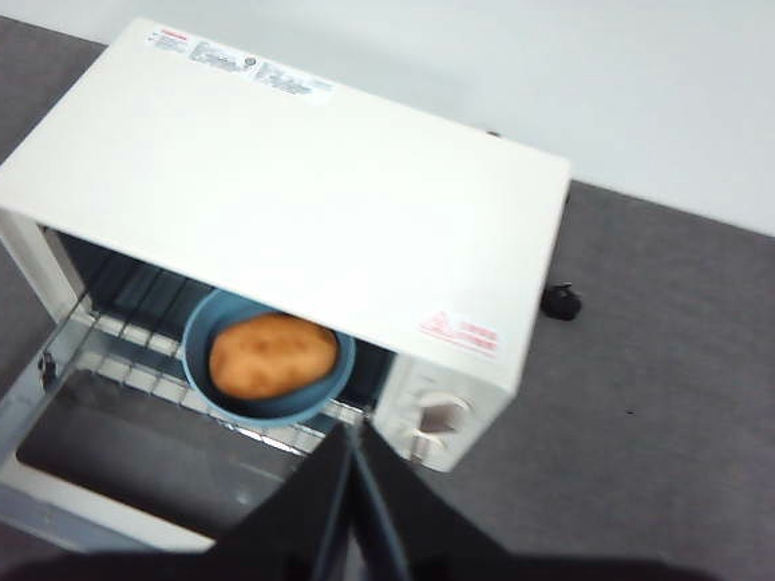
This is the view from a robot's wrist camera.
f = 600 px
- Must the end effector translate rightward to align with the blue bowl located at (222,308)? (Y/N)
- N.
- Must the end effector translate rightward to align with the orange-brown potato located at (273,354)? (Y/N)
- N.
- Question for the scene: gripper goes 0.2 m ahead in its facing direction — is the orange-brown potato located at (273,354) still beyond it? (Y/N)
- Y.
- The blue bowl located at (222,308) — how far ahead of the fingertips along the approach axis in m?
- 0.286 m.
